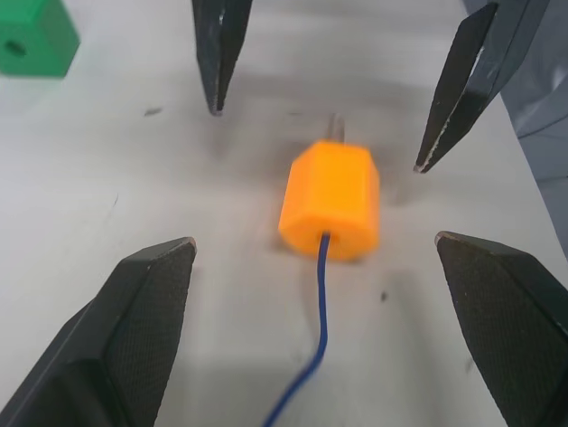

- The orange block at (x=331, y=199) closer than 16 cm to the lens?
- yes
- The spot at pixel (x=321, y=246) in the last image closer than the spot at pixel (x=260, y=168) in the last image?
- yes
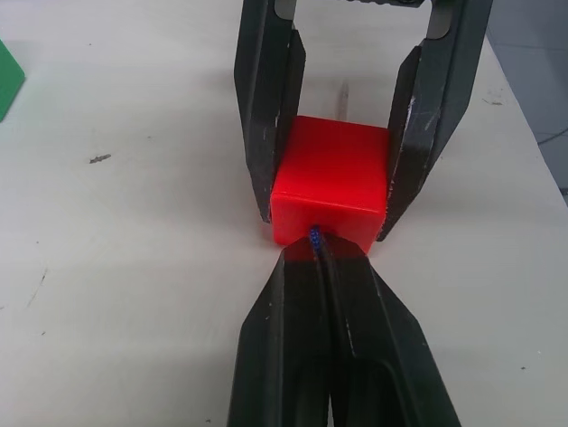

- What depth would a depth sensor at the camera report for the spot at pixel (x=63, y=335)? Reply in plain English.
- 10.5 cm, roughly.
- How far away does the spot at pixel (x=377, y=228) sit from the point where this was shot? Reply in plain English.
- About 9.6 cm.
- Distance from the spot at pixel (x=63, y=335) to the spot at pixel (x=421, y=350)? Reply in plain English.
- Straight line: 10.1 cm.
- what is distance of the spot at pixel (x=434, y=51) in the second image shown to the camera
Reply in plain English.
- Around 8.3 cm.
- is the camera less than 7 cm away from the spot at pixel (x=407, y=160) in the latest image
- no
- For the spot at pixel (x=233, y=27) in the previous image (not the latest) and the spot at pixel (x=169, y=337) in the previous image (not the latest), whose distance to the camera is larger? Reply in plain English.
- The spot at pixel (x=233, y=27) in the previous image (not the latest) sits farther back.
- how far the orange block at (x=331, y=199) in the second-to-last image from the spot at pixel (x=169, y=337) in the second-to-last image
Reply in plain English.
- Around 5.5 cm, point to point.
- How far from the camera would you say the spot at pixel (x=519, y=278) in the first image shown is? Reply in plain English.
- Estimated at 6.8 cm.
